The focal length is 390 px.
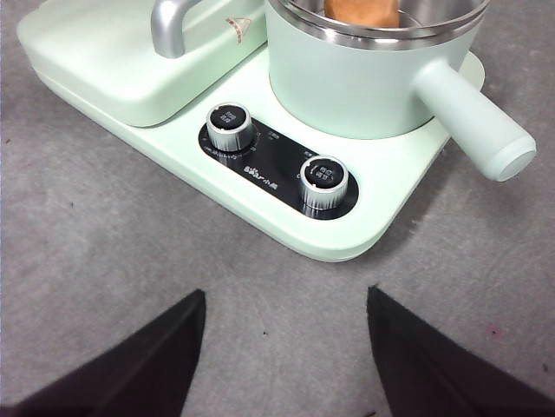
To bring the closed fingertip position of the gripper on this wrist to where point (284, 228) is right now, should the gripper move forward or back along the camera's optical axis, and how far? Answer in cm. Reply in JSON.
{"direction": "forward", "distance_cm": 14.0}

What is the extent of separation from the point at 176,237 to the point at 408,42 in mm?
221

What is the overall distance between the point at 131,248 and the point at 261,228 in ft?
0.370

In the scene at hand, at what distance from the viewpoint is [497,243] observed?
1.042ft

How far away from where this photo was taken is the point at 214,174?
0.286 m

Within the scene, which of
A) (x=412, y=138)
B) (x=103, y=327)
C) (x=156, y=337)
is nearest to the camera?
(x=156, y=337)

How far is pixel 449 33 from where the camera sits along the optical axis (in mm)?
240

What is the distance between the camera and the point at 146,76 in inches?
11.55

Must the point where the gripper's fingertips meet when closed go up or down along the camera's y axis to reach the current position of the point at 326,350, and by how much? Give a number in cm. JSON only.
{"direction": "down", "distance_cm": 7.0}

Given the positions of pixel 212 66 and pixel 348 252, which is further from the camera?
pixel 212 66

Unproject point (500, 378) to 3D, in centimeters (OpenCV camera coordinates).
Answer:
(4.0, 3.2, 7.3)

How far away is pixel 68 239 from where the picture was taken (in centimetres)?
32.0

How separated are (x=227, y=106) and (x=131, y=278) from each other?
0.151 metres

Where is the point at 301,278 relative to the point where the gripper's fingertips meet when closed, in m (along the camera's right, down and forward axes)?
(0.012, 0.025, 0.178)

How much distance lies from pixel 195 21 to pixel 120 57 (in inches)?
2.58

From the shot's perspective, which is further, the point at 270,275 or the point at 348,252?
the point at 270,275

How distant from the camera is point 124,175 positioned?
1.166 feet

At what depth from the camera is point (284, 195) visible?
27.5 centimetres

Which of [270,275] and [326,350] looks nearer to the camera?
[326,350]

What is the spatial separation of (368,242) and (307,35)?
14.0 cm

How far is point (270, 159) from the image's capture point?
29.3cm

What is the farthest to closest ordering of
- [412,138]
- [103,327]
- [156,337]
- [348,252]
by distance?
[412,138], [103,327], [348,252], [156,337]

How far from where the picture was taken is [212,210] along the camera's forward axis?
0.335 m

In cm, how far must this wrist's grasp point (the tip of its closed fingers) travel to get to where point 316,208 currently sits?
14.9

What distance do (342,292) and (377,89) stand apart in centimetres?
14.8

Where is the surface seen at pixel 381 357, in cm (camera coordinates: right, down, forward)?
(2.6, 4.1, 10.6)

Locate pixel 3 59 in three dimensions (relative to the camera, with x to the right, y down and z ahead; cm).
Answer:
(-32.1, -16.9, 44.6)
